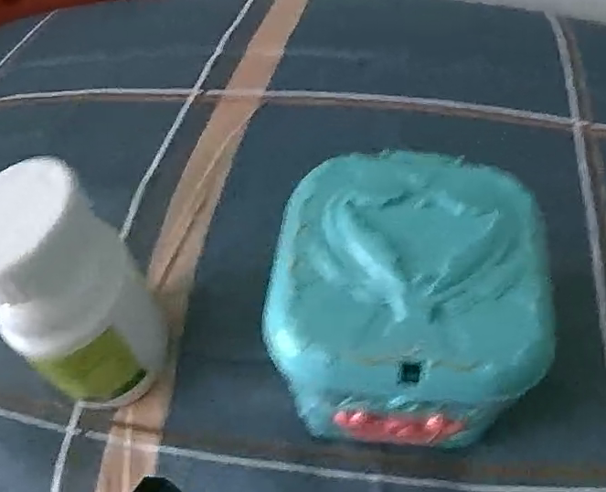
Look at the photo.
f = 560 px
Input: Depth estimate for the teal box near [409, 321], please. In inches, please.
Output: 5.9
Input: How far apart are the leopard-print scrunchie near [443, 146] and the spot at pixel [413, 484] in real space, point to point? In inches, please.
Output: no leopard-print scrunchie in view
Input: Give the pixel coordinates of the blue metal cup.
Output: blue metal cup not visible
